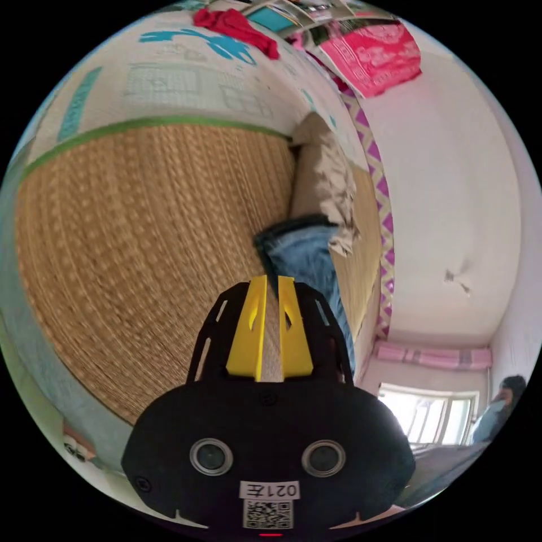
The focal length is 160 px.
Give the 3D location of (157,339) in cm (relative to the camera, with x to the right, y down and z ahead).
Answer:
(-15.2, 8.2, 16.7)

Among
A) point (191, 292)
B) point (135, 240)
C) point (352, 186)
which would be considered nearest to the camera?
point (135, 240)

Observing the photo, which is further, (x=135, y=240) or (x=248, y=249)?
(x=248, y=249)

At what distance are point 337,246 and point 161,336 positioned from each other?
55.9 centimetres

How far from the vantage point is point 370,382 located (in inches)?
86.92

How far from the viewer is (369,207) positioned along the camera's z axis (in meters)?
1.280

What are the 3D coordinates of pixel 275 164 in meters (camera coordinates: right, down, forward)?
(0.006, -0.265, 0.320)

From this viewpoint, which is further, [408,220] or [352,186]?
[408,220]

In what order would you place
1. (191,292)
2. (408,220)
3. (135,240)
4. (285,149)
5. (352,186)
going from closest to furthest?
(135,240), (191,292), (285,149), (352,186), (408,220)

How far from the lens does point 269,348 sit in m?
0.330

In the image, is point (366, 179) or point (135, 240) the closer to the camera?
point (135, 240)

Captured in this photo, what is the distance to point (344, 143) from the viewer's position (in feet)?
2.824

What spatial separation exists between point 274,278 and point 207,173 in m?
0.230

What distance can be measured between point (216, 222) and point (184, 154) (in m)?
0.123

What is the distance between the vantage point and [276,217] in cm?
33.4

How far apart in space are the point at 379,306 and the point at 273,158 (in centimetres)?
287.0

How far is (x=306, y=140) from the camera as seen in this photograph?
0.326 m

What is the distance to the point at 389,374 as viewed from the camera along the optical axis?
2115mm

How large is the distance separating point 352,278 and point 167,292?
82.9 centimetres

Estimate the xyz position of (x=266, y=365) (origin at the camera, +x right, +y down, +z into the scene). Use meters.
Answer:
(-0.015, 0.195, 0.324)

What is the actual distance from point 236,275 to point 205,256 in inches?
2.58

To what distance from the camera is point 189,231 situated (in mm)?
200

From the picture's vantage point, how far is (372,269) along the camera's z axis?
1.361 meters
